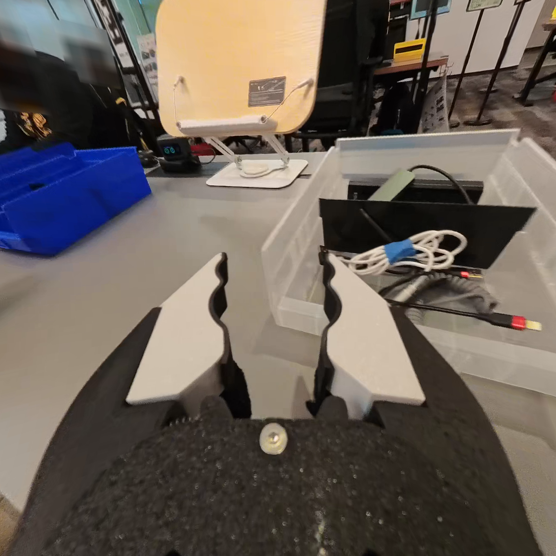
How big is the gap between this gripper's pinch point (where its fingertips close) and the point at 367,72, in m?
1.916

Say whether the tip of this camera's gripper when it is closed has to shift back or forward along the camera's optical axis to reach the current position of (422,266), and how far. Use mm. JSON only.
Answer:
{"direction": "forward", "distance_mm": 65}

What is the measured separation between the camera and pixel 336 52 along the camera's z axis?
132.7cm

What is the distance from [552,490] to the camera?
0.137 m

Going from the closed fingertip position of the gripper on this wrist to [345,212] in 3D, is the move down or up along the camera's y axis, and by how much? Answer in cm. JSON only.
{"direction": "up", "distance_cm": 5.9}

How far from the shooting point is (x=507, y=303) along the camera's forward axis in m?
0.211

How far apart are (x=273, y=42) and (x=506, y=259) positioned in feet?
1.500

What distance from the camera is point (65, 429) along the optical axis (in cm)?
5.5

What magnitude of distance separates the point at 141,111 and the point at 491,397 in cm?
218.5

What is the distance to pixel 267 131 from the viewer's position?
1.356ft

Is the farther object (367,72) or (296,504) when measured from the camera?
(367,72)

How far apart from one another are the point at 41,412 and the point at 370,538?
0.301 m

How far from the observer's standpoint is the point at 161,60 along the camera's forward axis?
1.542ft

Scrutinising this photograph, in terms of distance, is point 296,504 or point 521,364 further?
point 521,364

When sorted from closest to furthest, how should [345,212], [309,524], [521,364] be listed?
[309,524] < [521,364] < [345,212]

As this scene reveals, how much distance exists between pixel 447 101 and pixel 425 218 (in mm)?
4766

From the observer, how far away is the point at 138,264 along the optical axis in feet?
1.203

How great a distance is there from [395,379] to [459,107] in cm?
466.6

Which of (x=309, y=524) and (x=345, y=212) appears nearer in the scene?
(x=309, y=524)

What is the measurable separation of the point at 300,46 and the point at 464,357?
1.552ft

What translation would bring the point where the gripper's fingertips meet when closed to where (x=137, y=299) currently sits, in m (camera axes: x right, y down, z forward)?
(-0.185, 0.044, 0.156)

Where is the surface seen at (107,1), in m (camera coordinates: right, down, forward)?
(-0.585, -0.949, 0.802)

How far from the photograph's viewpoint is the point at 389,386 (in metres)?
0.064

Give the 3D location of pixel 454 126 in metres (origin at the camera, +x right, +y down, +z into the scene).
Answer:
(2.001, -1.715, 2.644)

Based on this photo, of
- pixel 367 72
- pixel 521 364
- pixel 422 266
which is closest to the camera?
pixel 521 364

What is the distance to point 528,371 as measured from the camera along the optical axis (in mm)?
143

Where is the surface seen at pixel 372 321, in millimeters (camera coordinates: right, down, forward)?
(34, 16, 84)
